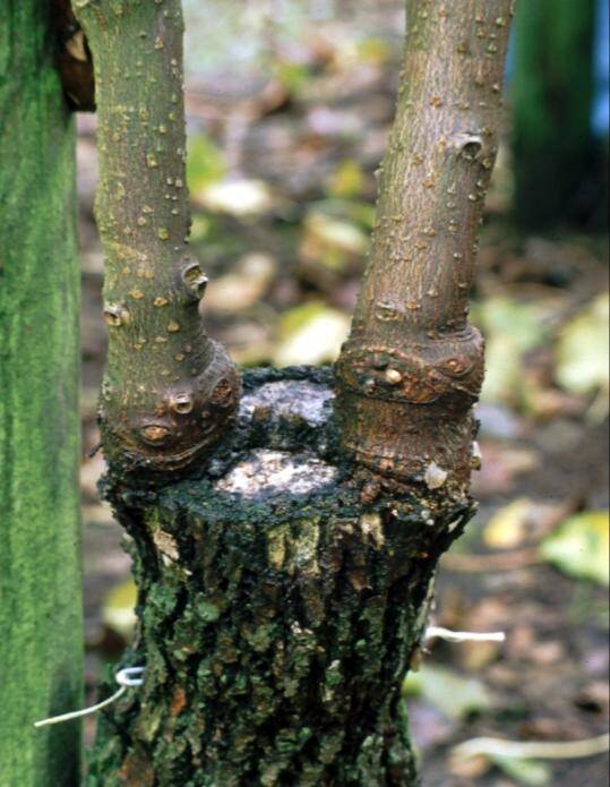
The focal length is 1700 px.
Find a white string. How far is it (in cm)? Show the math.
Location: (123, 684)
Edges: (34, 726), (143, 673)
Size in pixels = √((143 − 34)² + (726 − 673)²) = 121 px
Actual size ≈ 3.6 cm
Distance = focal length × actual size ÷ size in pixels = 1700 × 3.6 ÷ 121 = 50.6 cm
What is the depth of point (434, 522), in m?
0.464
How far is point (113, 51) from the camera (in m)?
0.438
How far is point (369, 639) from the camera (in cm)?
47.3
